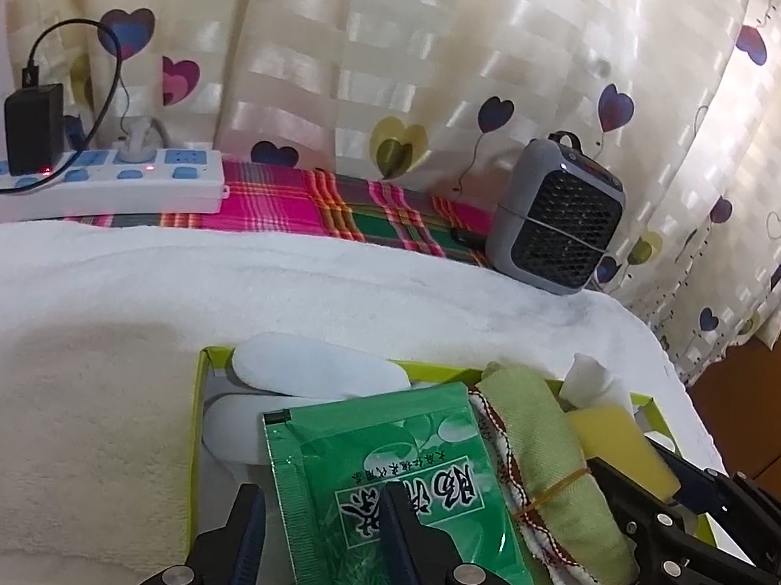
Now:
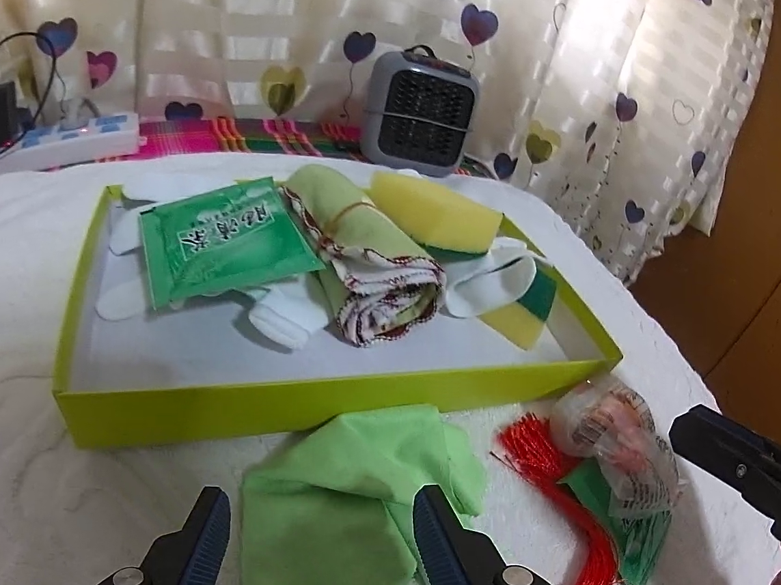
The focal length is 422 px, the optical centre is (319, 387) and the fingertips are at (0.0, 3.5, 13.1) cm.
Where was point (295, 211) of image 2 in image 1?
[498, 450]
